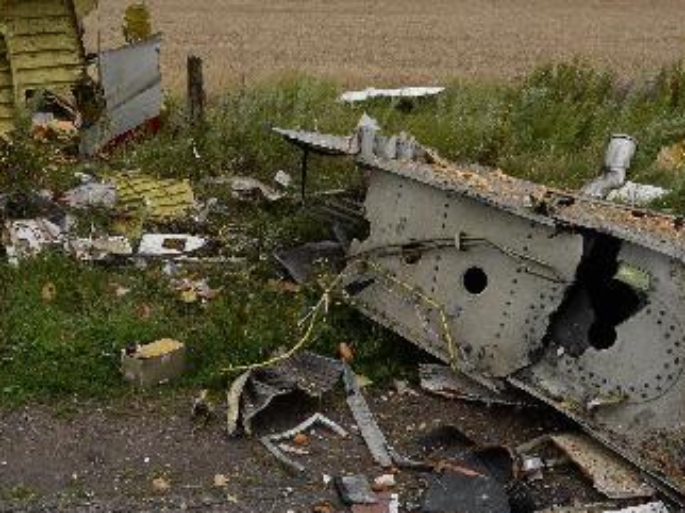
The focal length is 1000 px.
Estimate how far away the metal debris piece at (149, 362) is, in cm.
531.6
